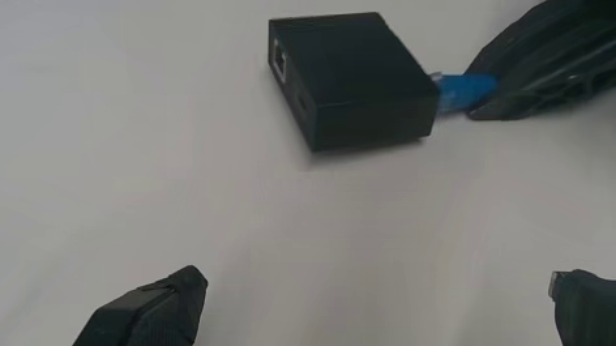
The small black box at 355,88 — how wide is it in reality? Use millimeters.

It measures about 54 mm.

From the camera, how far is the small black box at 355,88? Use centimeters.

The small black box at 355,88 sits about 17.8 cm away.

